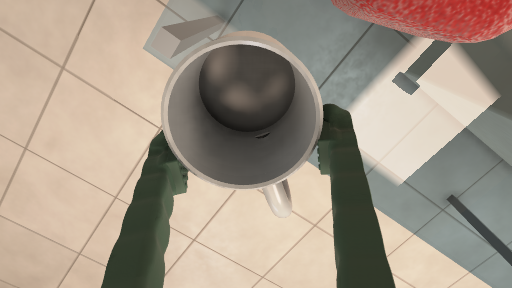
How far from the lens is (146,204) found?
11.0 cm

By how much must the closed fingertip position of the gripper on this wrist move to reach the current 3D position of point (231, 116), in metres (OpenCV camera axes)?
(-0.013, -0.014, 0.025)

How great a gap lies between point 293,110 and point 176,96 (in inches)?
2.88

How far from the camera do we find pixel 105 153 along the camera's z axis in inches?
55.28

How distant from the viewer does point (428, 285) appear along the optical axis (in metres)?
1.735

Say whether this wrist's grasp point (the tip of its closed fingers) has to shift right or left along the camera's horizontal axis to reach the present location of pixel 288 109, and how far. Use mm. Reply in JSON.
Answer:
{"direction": "right", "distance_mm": 24}

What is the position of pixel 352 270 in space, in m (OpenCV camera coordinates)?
(0.022, 0.029, 0.070)

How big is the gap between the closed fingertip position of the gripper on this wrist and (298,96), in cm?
3.6

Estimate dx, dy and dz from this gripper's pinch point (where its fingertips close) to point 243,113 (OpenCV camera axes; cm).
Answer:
(-0.5, -1.6, 2.4)

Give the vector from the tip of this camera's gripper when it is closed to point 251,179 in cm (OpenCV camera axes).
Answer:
(0.1, 2.1, -2.4)

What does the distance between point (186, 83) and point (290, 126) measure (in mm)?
62

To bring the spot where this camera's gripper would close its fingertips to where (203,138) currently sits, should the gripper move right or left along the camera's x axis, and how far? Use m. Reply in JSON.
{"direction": "left", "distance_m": 0.026}

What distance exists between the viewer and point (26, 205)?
1.525m

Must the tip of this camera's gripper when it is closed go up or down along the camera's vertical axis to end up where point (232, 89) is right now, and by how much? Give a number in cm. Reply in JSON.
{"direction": "up", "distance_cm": 3.0}

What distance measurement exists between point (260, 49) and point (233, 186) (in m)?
0.086

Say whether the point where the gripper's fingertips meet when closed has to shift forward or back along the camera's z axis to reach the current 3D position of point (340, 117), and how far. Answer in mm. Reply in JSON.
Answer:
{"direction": "back", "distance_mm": 21}

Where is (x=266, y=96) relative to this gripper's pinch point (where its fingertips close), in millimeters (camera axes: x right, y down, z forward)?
(9, -26, 20)

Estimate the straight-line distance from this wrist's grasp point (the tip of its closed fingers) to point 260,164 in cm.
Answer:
2.0

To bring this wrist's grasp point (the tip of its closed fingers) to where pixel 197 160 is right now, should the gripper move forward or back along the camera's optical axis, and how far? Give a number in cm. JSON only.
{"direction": "back", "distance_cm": 2.5}

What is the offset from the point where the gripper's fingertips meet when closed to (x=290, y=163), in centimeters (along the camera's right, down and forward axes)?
(1.9, 1.3, -2.8)
